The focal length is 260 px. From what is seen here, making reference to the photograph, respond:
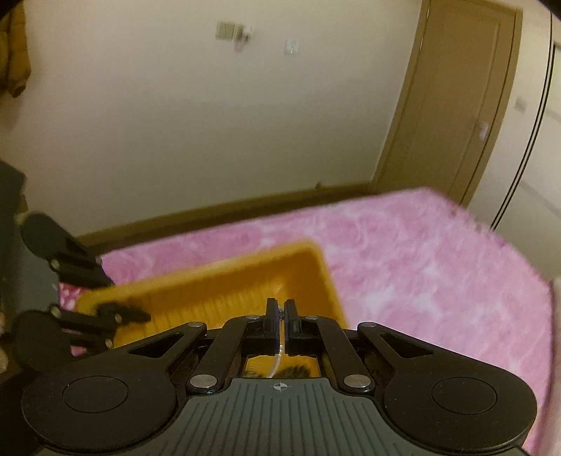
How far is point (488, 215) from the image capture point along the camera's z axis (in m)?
1.508

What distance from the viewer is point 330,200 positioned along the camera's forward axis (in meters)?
2.095

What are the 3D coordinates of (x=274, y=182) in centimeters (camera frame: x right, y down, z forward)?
(-3.4, -38.7, 166.9)

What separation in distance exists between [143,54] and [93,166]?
547mm

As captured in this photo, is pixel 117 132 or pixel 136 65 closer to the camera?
pixel 136 65

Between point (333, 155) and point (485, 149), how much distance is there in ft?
3.934

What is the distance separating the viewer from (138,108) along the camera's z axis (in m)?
0.919

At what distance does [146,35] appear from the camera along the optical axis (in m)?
0.717

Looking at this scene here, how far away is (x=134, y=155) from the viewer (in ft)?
3.423

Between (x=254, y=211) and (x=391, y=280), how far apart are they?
1.285 metres

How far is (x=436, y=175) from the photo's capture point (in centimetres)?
178.5

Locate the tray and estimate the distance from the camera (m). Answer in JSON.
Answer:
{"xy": [217, 277], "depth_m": 0.238}

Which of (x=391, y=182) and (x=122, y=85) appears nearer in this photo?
(x=122, y=85)

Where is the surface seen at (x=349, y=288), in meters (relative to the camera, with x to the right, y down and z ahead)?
(0.128, 0.084, 0.464)

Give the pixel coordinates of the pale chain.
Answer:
(277, 364)

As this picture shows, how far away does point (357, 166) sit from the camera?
2053 mm

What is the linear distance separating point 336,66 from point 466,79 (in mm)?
1079

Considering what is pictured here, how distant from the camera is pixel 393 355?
65mm

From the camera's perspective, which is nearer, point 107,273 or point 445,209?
point 107,273
